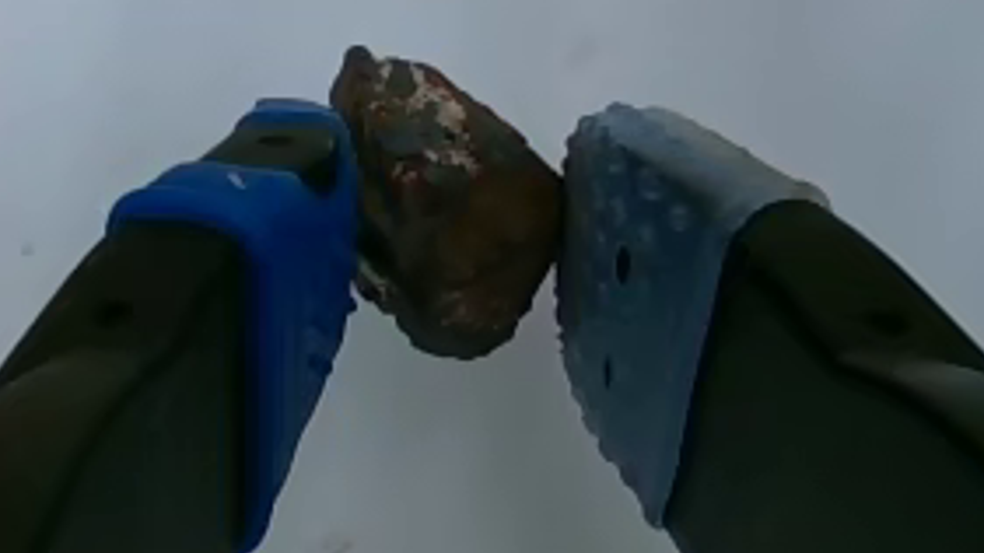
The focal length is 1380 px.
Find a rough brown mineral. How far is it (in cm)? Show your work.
Location: (456, 201)
Edges: (433, 69), (480, 356)
Apparent span = √((480 - 433)² + (356 - 69)²) = 291 px
Physical span ≈ 3.1 cm
Depth = focal length × physical span / apparent span = 1380 × 3.1 / 291 = 14.7 cm
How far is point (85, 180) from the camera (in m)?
0.143
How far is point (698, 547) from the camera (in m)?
0.126
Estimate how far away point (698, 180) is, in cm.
12.1
